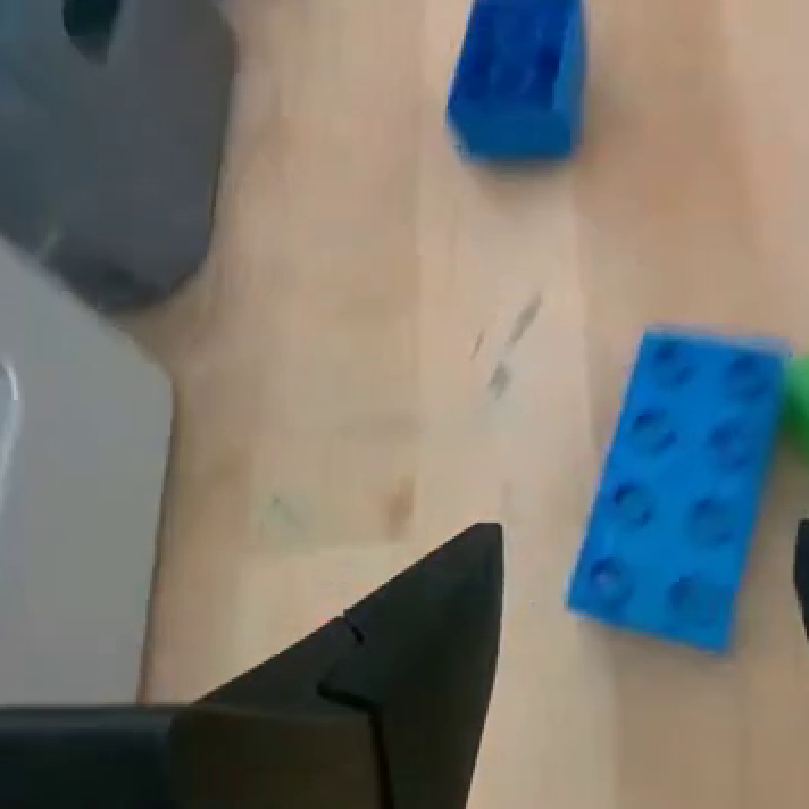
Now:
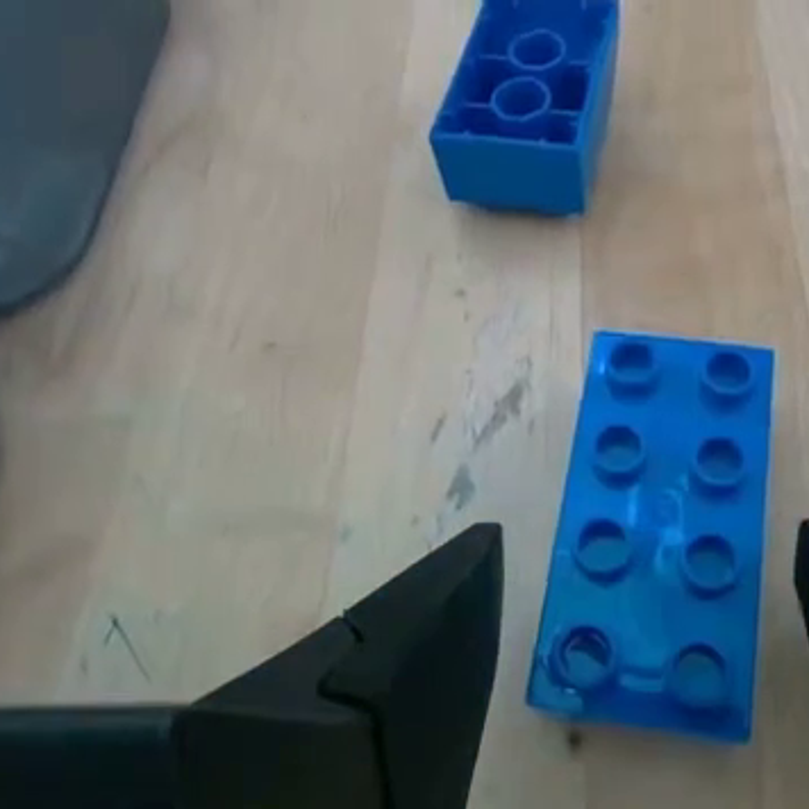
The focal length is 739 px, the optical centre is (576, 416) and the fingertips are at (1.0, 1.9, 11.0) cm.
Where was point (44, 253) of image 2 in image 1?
[182, 250]
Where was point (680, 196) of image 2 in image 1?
[650, 130]
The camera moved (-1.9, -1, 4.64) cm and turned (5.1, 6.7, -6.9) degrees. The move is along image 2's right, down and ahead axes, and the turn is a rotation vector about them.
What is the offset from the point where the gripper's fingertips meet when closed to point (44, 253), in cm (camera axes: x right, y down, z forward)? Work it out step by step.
Match in image 1: (182, 250)
Lens distortion: too large to triangulate
Estimated depth ≈ 16.1 cm
Right of the camera ≈ -11.8 cm
Down from the camera ≈ -3.6 cm
From the fingertips = (right, down, depth) - fingertips = (-11.8, -3.6, 16.1) - (1.0, 1.9, 11.0) = (-12.8, -5.5, 5.1) cm
Between the fingers? no
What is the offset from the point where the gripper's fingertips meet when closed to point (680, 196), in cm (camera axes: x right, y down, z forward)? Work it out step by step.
Match in image 1: (650, 130)
Lens distortion: small
With the camera's turn undone = (650, 130) rotated by (-5.1, -6.7, 6.9) degrees = (591, 210)
Disparity in x = 591 - 680 = -89 px
Pixels from centre = 591 - 576 = 15 px
Depth = (focal length × move right - pixels from centre × move ahead) / disparity = (739 × (-1.9) - 15 × 4.64) / (-89) = (-1404.1 - 69.6) / (-89) = -1473.7 / (-89) = 16.6 cm
Right of the camera = (x - centre x) × depth / focal length = (680 - 576) × 16.6 / 739 = 2.3 cm
Down from the camera = (y - centre y) × depth / focal length = (196 - 416) × 16.6 / 739 = -4.9 cm
From the fingertips = (right, down, depth) - fingertips = (2.3, -4.9, 16.6) - (1.0, 1.9, 11.0) = (1.3, -6.8, 5.6) cm
Between the fingers? no
